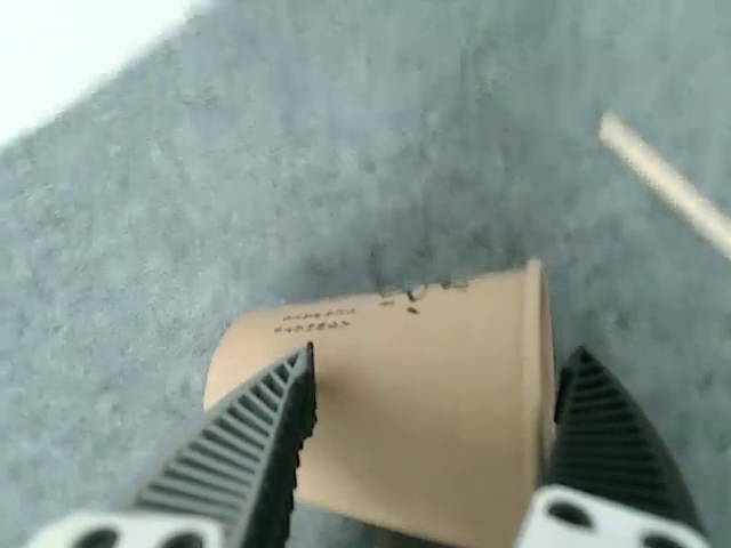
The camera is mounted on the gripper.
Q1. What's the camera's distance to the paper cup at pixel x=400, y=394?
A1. 12.9 centimeters

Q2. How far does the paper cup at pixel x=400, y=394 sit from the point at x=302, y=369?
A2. 2.8 centimeters

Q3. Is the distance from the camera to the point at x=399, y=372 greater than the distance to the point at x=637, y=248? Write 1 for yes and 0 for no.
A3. 0

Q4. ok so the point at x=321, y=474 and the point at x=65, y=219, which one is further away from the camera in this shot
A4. The point at x=65, y=219

